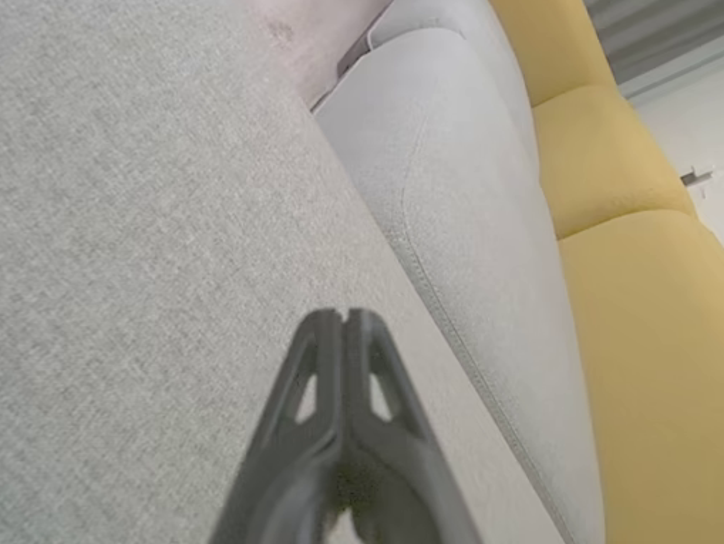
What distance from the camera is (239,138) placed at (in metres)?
0.288

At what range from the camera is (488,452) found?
0.430 meters

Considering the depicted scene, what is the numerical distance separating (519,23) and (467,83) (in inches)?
64.74

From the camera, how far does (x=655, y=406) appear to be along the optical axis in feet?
3.600

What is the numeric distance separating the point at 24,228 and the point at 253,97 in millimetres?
175

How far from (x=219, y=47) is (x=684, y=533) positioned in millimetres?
849

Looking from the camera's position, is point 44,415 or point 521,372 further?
point 521,372

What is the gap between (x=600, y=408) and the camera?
3.776 ft

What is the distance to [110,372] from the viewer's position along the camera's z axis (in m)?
0.175

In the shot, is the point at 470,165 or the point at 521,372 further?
the point at 470,165

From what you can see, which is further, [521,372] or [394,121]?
[394,121]

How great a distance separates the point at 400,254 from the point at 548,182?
1.497m

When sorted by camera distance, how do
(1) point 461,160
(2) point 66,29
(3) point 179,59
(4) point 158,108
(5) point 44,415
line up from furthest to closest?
(1) point 461,160 > (3) point 179,59 > (4) point 158,108 > (2) point 66,29 > (5) point 44,415

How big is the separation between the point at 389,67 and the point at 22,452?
1168mm

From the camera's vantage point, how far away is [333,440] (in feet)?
0.255

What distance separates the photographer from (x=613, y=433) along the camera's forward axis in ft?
3.563

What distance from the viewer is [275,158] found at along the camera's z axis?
314 mm

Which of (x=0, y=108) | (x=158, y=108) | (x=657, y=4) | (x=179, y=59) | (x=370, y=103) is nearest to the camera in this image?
(x=0, y=108)

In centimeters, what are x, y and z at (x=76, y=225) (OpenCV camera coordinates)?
(-7.7, -1.2, 18.4)

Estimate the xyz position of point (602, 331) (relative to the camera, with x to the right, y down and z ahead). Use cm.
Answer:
(45.5, 11.2, 133.8)

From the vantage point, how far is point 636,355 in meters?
1.221

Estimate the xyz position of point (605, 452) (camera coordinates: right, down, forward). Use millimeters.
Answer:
(367, 272, 1062)
